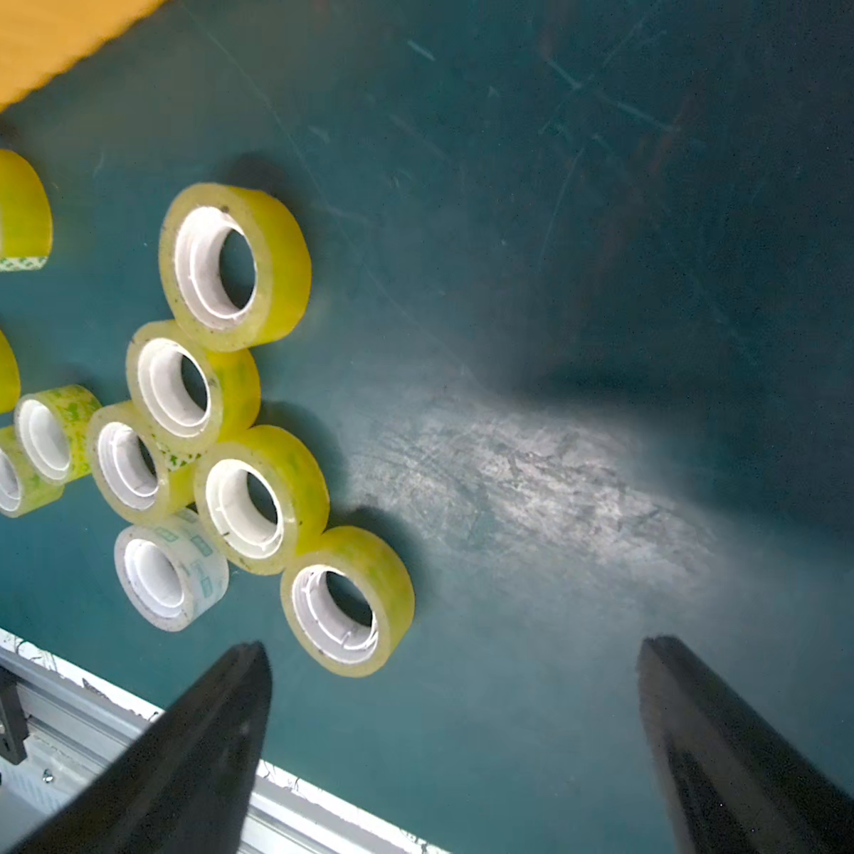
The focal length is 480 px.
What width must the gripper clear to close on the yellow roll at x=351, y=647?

4.9 centimetres

